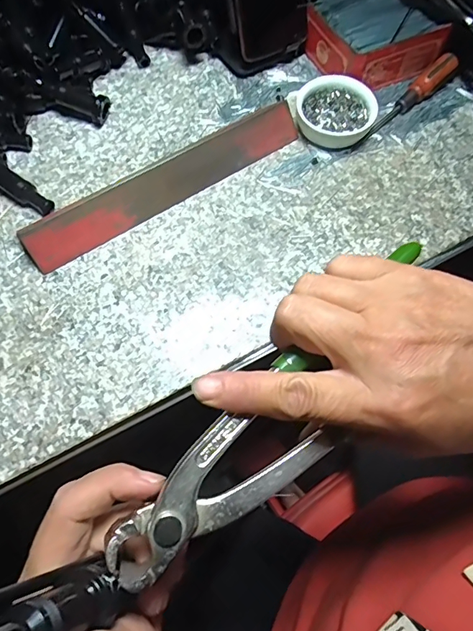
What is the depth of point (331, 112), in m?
0.400
